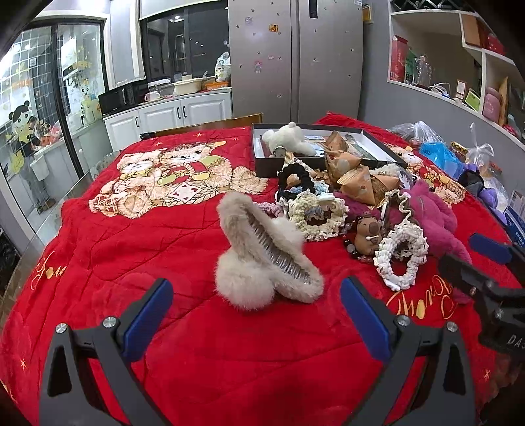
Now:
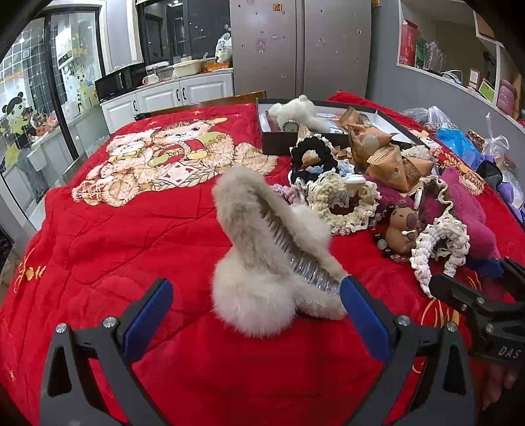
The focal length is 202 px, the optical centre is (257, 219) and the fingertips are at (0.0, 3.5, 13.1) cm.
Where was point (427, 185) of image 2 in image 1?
[391, 198]
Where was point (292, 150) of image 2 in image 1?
[279, 174]
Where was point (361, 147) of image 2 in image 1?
[335, 170]
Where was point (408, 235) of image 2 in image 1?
[372, 240]
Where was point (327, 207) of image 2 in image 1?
[304, 220]
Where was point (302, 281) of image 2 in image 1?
[279, 270]
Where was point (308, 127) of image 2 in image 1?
[295, 153]
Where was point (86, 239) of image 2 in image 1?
[107, 243]
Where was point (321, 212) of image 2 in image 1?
[298, 223]
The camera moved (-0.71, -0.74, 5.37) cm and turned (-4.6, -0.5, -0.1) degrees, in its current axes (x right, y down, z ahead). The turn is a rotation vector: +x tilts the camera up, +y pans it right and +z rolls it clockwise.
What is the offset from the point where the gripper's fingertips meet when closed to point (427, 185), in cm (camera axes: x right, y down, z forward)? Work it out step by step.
Same point in image 1: (391, 198)
Lens distortion: too large to triangulate
Depth ~ 14.7 cm
Right of the camera ~ 17.1 cm
Down from the camera ~ -3.4 cm
Offset = (right, down, depth) - fingertips = (17.1, -3.4, 14.7) - (0.0, 3.5, 13.1) = (17.1, -6.9, 1.6) cm
Is that point where the fingertips would close? no
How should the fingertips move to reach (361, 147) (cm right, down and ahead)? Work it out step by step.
Same point in image 1: (335, 170)
Lens distortion: too large to triangulate
Depth ~ 19.2 cm
Right of the camera ~ 11.5 cm
Down from the camera ~ -8.0 cm
Offset = (right, down, depth) - fingertips = (11.5, -8.0, 19.2) - (0.0, 3.5, 13.1) = (11.5, -11.5, 6.1) cm
Is that point where the fingertips would close? no
